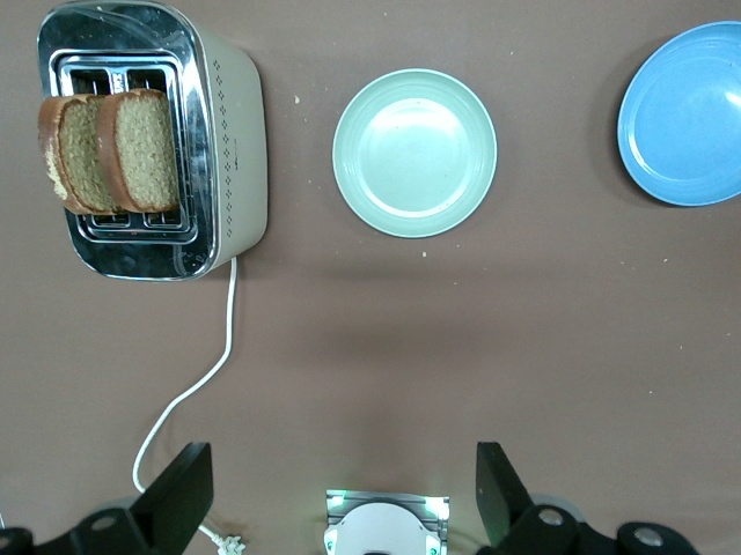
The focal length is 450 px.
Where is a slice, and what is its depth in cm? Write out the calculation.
Pixel: (134, 124)
Opposite edges: (130, 92), (143, 211)
Size in the image = √((143 - 130)² + (211 - 92)²) = 120 px
Actual size ≈ 10.0 cm
Depth = focal length · actual size / size in the image = 450 · 10.0 / 120 = 37.5 cm
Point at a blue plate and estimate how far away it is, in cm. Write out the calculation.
Pixel: (680, 110)
Opposite edges: (679, 36), (679, 204)
Size in the image = 204 - 36 = 168 px
Actual size ≈ 18.8 cm
Depth = focal length · actual size / size in the image = 450 · 18.8 / 168 = 50.4 cm
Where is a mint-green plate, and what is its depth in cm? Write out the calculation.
Pixel: (415, 138)
Opposite edges: (415, 69), (415, 237)
Size in the image = 237 - 69 = 168 px
Actual size ≈ 19.8 cm
Depth = focal length · actual size / size in the image = 450 · 19.8 / 168 = 53.0 cm
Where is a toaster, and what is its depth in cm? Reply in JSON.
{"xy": [101, 46], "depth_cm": 38.2}
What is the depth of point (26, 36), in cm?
55.8
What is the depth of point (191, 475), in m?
0.134
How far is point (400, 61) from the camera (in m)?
0.536
